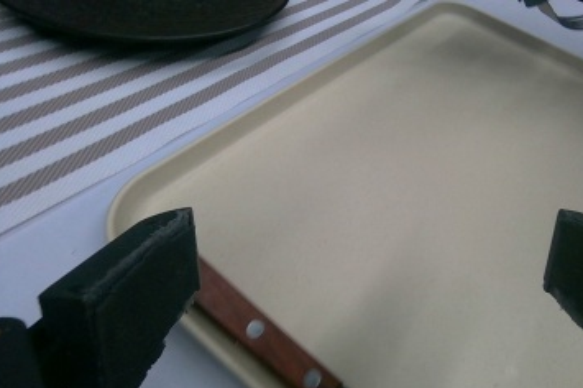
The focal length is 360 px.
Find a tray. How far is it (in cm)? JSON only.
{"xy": [376, 193], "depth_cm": 19.8}
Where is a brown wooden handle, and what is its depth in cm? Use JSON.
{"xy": [225, 304], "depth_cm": 13.6}
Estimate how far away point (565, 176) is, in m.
0.24
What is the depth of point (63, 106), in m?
0.20
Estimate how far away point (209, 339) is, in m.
0.13
